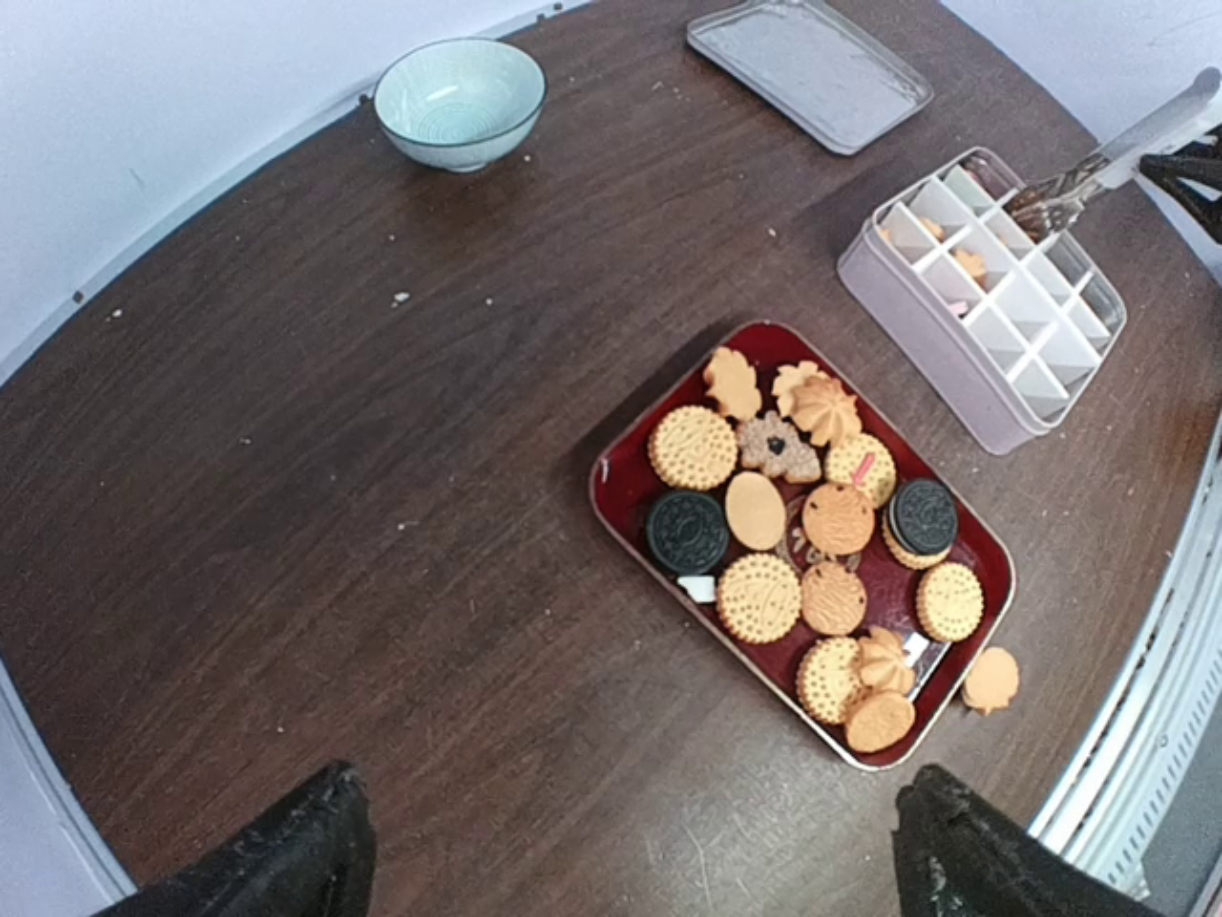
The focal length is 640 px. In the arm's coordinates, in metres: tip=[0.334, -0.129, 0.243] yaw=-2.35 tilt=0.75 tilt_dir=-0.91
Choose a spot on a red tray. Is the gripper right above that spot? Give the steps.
Red tray: at (625, 486)
Where the gripper would land: (580, 721)
Gap right in the picture ≈ 0.021 m
Gap up in the picture ≈ 0.125 m
Picture right, in the arm's axes = (cos(yaw), sin(yaw)) = (cos(-2.35), sin(-2.35)) = (-0.703, -0.711)
Picture up, in the arm's axes = (-sin(yaw), cos(yaw)) = (0.711, -0.703)
Move = gap right × picture right + gap up × picture up = 0.021 × (-0.703, -0.711) + 0.125 × (0.711, -0.703) = (0.074, -0.103) m
New position = tip + move = (0.334, -0.129) + (0.074, -0.103) = (0.408, -0.232) m
Length of the move = √(0.074² + (-0.103)²) = 0.127 m
Lined up (within 0.02 m)? 0.127 ≥ 0.02, so no
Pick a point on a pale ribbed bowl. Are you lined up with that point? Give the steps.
Pale ribbed bowl: at (455, 104)
Where the gripper would land: (580, 721)
Gap right in the picture ≈ -0.102 m
Gap up in the picture ≈ 0.385 m
Picture right, in the arm's axes = (cos(yaw), sin(yaw)) = (cos(-2.35), sin(-2.35)) = (-0.703, -0.711)
Picture up, in the arm's axes = (-sin(yaw), cos(yaw)) = (0.711, -0.703)
Move = gap right × picture right + gap up × picture up = -0.102 × (-0.703, -0.711) + 0.385 × (0.711, -0.703) = (0.345, -0.198) m
New position = tip + move = (0.334, -0.129) + (0.345, -0.198) = (0.679, -0.327) m
Length of the move = √(0.345² + (-0.198)²) = 0.398 m
Lined up (within 0.02 m)? 0.398 ≥ 0.02, so no
